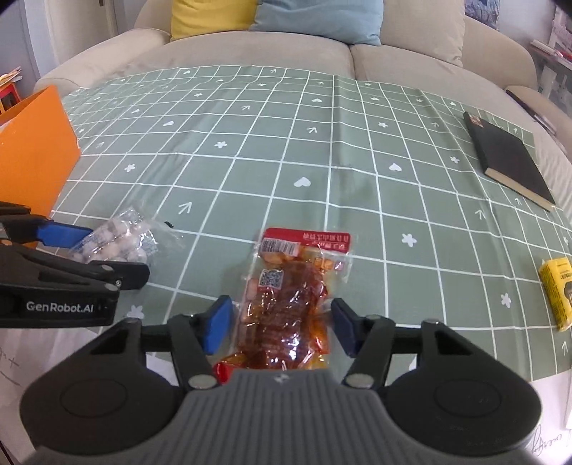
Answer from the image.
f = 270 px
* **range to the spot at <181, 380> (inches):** 2.2
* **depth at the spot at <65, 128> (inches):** 9.1
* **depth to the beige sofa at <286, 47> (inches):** 21.4
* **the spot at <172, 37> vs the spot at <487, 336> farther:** spot at <172, 37>
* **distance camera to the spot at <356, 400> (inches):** 1.9
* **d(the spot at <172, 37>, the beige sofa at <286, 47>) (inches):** 24.4
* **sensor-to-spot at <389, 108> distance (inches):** 14.0
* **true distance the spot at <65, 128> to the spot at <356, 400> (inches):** 15.1
